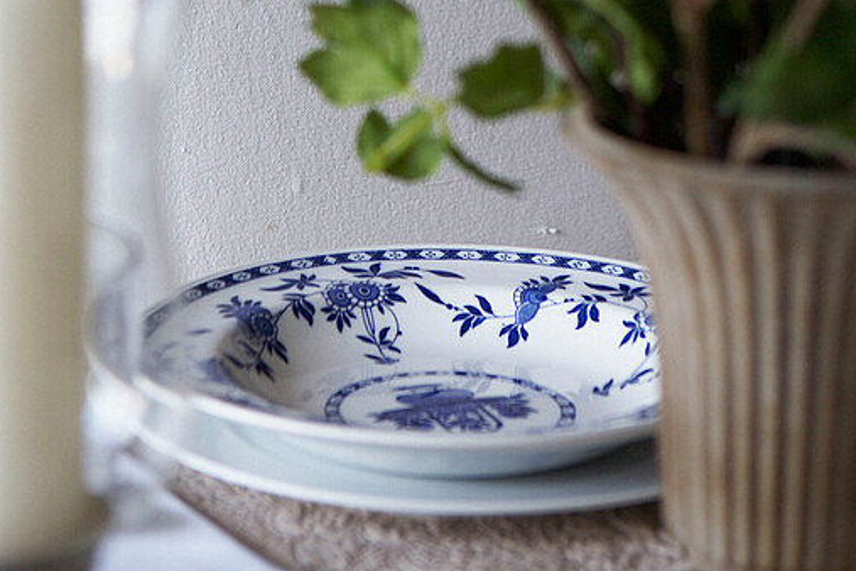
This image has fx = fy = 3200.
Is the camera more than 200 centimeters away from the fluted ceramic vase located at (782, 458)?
no
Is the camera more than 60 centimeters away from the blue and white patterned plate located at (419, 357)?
yes
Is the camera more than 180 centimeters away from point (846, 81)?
no
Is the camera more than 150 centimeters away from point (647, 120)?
no
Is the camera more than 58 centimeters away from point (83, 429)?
yes
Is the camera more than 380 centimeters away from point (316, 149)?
no
